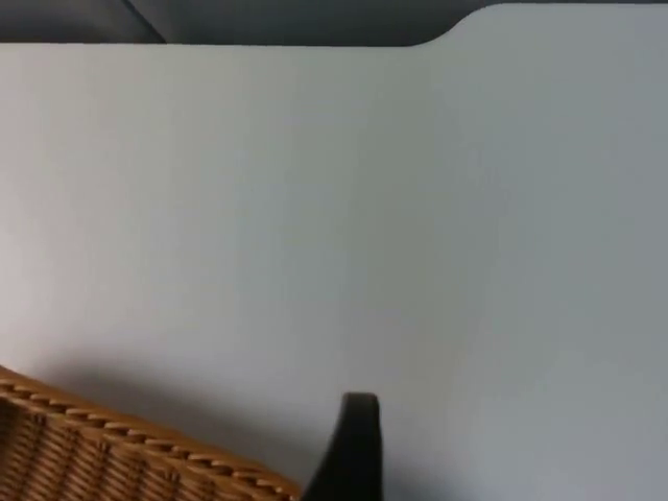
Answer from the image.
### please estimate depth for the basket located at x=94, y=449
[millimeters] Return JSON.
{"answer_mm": 401}

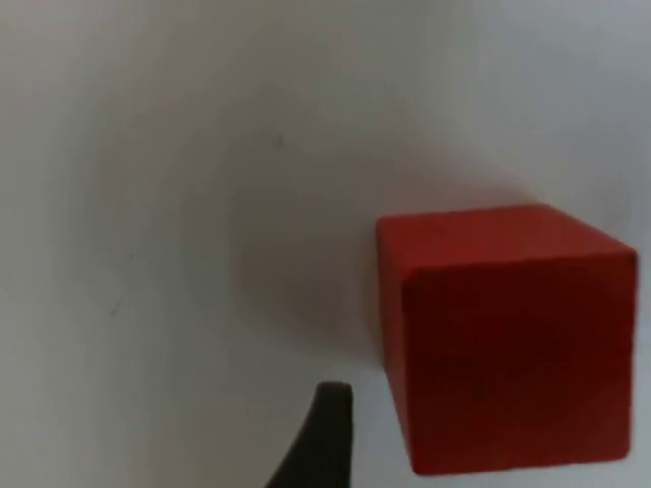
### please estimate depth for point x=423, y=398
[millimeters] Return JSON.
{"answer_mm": 136}

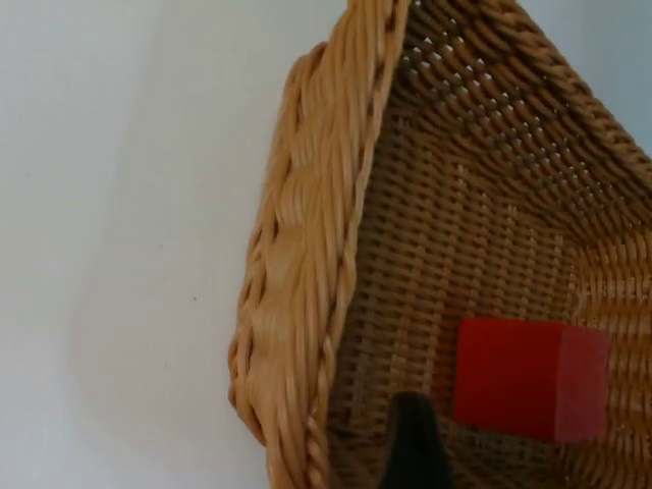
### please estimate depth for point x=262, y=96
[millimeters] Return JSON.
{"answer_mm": 230}

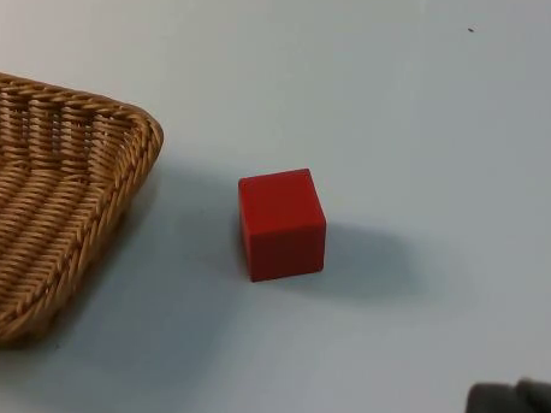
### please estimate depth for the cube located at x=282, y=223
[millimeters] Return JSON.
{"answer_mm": 461}

